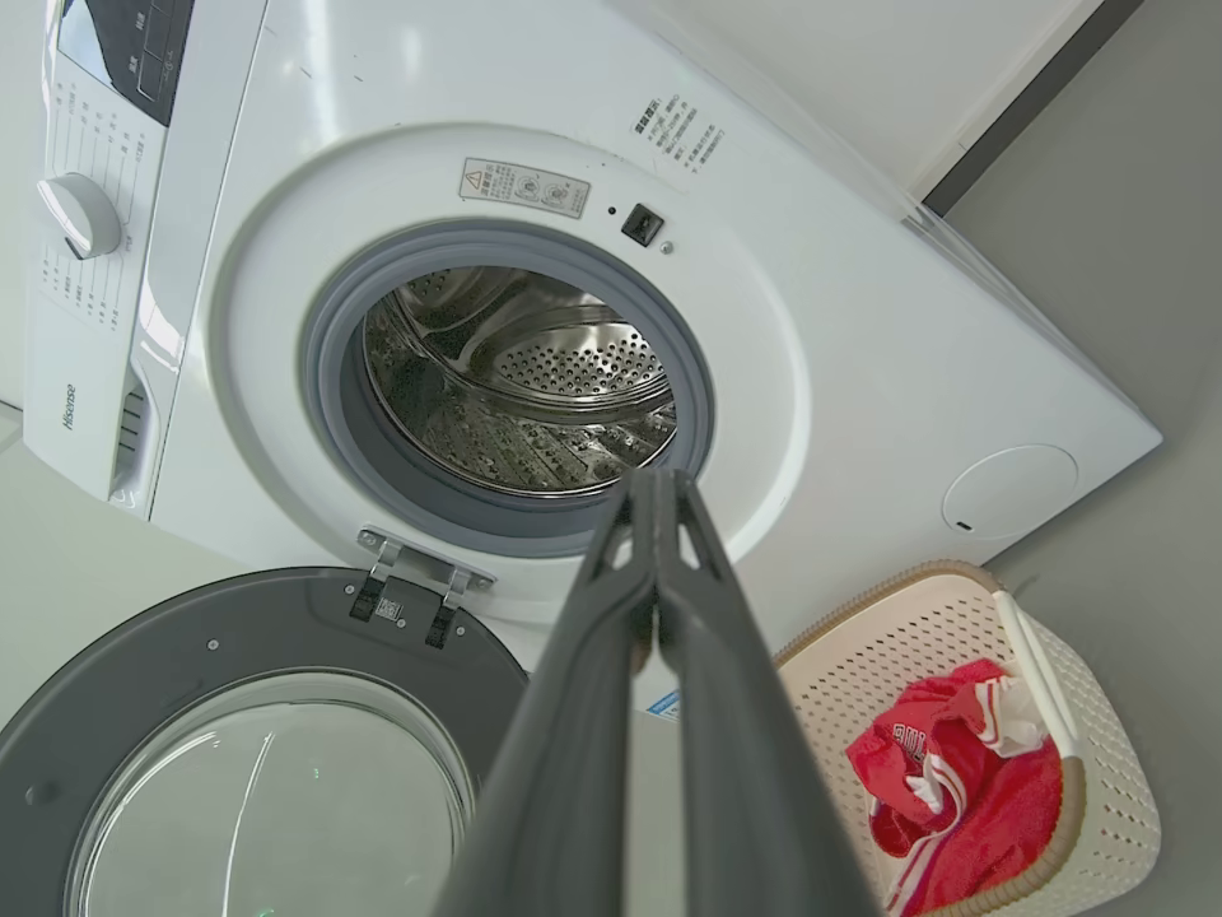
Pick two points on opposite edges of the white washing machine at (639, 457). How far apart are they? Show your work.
True span ≈ 96.9 cm
Edge pixels: (41, 457), (1139, 457)
Span in the image = 1139 - 41 = 1098 px
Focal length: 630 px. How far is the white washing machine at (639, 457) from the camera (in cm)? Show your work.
Depth = focal length × true span / span in the image = 630 × 96.9 / 1098 = 55.6 cm
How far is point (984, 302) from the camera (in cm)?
43.3
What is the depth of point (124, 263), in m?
0.439
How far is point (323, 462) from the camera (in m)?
0.576
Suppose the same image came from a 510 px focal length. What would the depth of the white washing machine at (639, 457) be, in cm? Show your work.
Depth = focal length × true span / span in the image = 510 × 96.9 / 1098 = 45.0 cm
